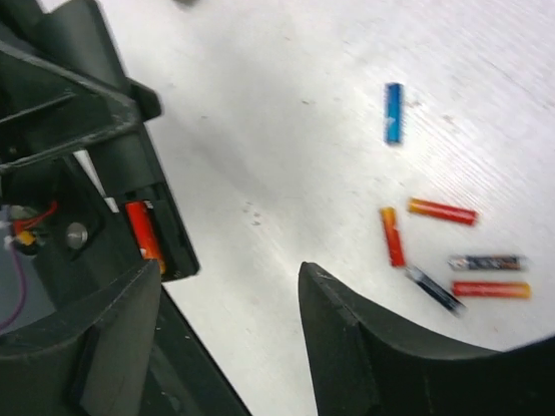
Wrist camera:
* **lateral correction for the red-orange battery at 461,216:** 15.3 cm to the right
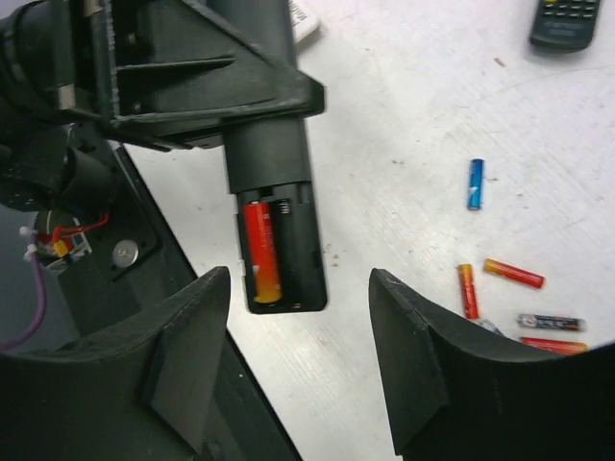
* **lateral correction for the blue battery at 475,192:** 14.3 cm to the right
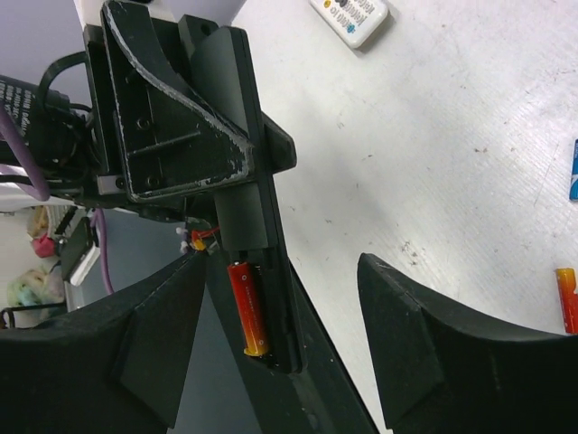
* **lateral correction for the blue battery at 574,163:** 20.3 cm to the right
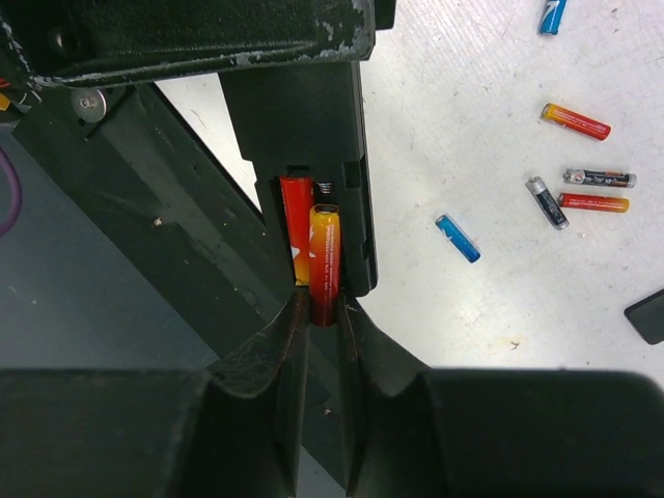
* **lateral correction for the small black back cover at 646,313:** 24.7 cm to the right
